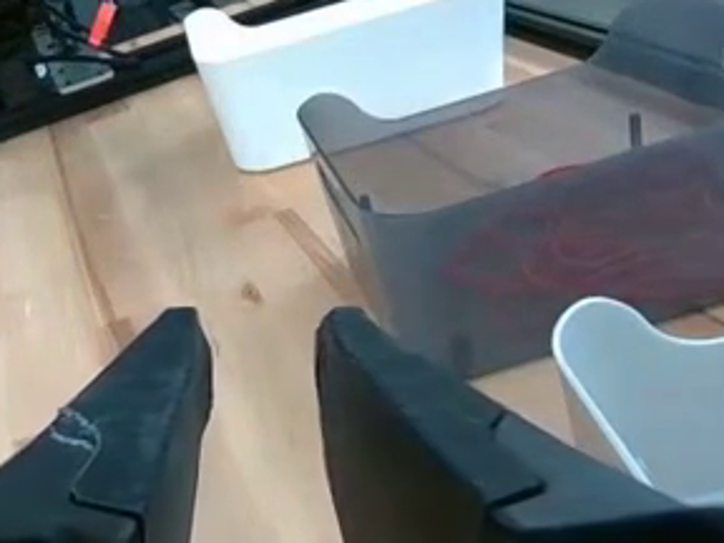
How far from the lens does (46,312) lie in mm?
423

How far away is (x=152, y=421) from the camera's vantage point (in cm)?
7.2

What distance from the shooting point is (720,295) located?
0.349 metres

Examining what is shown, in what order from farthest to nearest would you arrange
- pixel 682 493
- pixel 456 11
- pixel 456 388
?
1. pixel 456 11
2. pixel 682 493
3. pixel 456 388

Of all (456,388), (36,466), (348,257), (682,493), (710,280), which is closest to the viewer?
(36,466)

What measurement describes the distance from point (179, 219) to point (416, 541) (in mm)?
425

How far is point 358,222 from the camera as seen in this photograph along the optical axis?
0.310 metres

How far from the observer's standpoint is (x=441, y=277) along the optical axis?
30.3 centimetres

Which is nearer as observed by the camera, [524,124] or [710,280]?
[710,280]

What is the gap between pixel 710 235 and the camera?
12.95 inches

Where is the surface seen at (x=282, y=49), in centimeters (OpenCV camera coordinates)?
(-4.7, -13.1, 47.4)

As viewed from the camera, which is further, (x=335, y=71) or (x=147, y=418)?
(x=335, y=71)

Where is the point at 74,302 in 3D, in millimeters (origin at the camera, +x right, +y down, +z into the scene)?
(-156, 18, 428)

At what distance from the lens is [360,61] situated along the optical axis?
0.492 metres

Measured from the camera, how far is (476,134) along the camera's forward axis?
1.397 ft

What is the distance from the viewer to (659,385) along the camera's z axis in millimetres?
251

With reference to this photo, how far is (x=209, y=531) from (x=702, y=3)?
0.318 m

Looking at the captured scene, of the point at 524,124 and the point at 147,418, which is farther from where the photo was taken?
the point at 524,124

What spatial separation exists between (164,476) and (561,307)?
0.912ft

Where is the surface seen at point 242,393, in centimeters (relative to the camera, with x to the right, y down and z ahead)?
(-5.2, 5.1, 34.9)

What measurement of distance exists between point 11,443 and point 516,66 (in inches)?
16.10

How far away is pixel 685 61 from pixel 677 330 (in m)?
0.143

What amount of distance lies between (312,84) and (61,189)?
19.9 cm
